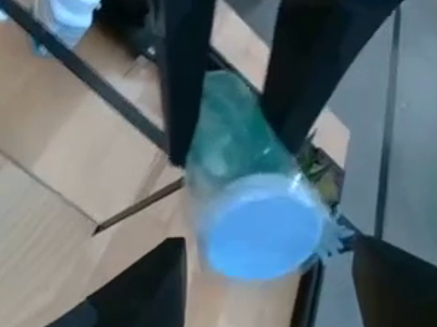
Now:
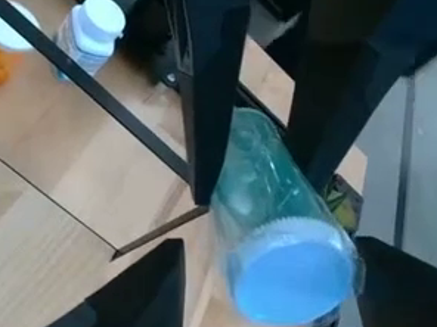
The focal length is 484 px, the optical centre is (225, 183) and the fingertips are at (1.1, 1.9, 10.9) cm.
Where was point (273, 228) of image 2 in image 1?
[244, 183]
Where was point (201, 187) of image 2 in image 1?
[176, 148]
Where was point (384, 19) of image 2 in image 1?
out of view
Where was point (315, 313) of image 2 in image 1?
[287, 267]
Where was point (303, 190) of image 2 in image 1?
[275, 149]
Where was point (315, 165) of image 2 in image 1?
[288, 127]
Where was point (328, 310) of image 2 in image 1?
[299, 262]
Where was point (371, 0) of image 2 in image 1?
out of view
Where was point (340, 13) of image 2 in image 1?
out of view
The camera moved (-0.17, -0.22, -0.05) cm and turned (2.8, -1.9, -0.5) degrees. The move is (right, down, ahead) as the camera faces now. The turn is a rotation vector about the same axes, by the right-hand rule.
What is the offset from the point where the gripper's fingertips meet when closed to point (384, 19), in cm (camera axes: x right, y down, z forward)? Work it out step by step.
In image 1: out of view, so can't triangulate
Depth ≈ 11.9 cm
Right of the camera = (x - centre x) · depth / focal length = (384 - 225) · 11.9 / 484 = 3.9 cm
Down from the camera = (y - centre y) · depth / focal length = (19 - 183) · 11.9 / 484 = -4.0 cm
Offset = (right, down, depth) - fingertips = (3.9, -4.0, 11.9) - (1.1, 1.9, 10.9) = (2.8, -5.9, 1.0) cm
Between the fingers? no
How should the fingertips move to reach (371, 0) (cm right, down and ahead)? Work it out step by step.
In image 1: out of view, so can't triangulate
Depth ≈ 12.6 cm
Right of the camera = (x - centre x) · depth / focal length = (371 - 225) · 12.6 / 484 = 3.8 cm
Down from the camera = (y - centre y) · depth / focal length = (0 - 183) · 12.6 / 484 = -4.8 cm
Offset = (right, down, depth) - fingertips = (3.8, -4.8, 12.6) - (1.1, 1.9, 10.9) = (2.7, -6.7, 1.7) cm
Between the fingers? no
